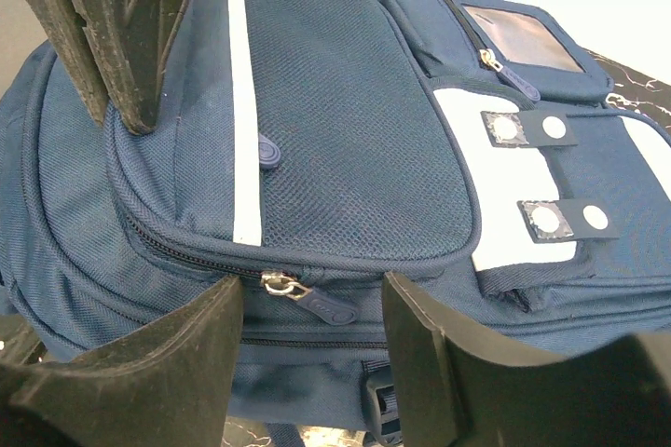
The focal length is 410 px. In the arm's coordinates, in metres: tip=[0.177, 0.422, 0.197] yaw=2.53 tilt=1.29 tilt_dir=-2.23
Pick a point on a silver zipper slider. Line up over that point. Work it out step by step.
Silver zipper slider: at (335, 311)
Where the gripper would land: (297, 275)
Offset right in the image ≈ 0.016 m
Offset up in the image ≈ -0.012 m
Image right, in the arm's axes = (cos(yaw), sin(yaw)) = (cos(2.53), sin(2.53)) = (-0.819, 0.574)
Image up, in the arm's axes = (-sin(yaw), cos(yaw)) = (-0.574, -0.819)
Move = offset right × image right + offset up × image up = 0.016 × (-0.819, 0.574) + (-0.012) × (-0.574, -0.819) = (-0.006, 0.019) m
New position = tip + move = (0.177, 0.422) + (-0.006, 0.019) = (0.171, 0.441) m
Distance to move = √((-0.006)² + 0.019²) = 0.01992 m
Lined up before moving (within 0.02 m)? 0.01992 < 0.02, so yes
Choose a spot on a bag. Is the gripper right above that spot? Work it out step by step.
Bag: at (456, 171)
Where the gripper would land: (297, 275)
Offset right in the image ≈ 0.073 m
Offset up in the image ≈ 0.054 m
Image right, in the arm's axes = (cos(yaw), sin(yaw)) = (cos(2.53), sin(2.53)) = (-0.819, 0.574)
Image up, in the arm's axes = (-sin(yaw), cos(yaw)) = (-0.574, -0.819)
Move = offset right × image right + offset up × image up = 0.073 × (-0.819, 0.574) + 0.054 × (-0.574, -0.819) = (-0.091, -0.002) m
New position = tip + move = (0.177, 0.422) + (-0.091, -0.002) = (0.086, 0.420) m
Distance to move = √((-0.091)² + (-0.002)²) = 0.091 m
Lined up (within 0.02 m)? 0.091 ≥ 0.02, so no
